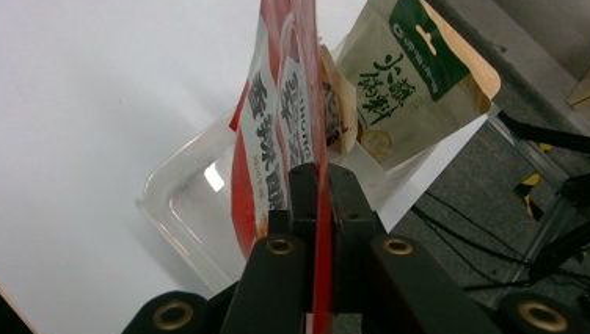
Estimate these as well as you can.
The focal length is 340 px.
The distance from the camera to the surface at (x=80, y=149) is 305 mm.
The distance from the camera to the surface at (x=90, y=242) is 285 mm.
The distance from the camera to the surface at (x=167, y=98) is 339 mm.
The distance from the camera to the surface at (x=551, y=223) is 1173 mm.
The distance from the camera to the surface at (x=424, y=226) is 1101 mm.
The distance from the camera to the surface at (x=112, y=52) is 339 mm.
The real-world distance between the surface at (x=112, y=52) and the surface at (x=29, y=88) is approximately 81 mm.
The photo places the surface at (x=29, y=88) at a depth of 308 mm.
